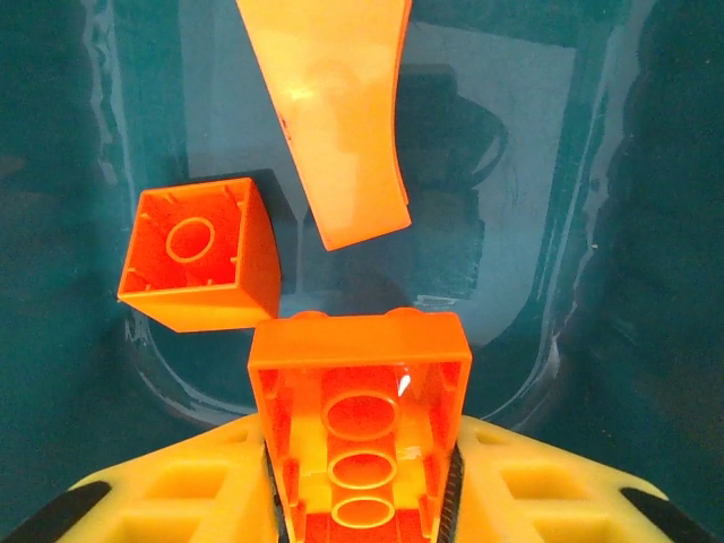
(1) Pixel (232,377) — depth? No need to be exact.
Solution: 6 in
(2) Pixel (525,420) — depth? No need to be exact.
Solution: 5 in
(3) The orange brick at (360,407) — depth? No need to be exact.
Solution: 3 in
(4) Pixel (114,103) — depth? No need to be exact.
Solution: 5 in
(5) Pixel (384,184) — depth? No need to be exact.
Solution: 4 in
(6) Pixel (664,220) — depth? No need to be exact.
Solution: 4 in
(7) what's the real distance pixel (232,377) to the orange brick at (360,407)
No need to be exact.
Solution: 3 in
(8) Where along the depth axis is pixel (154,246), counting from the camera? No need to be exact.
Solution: 5 in
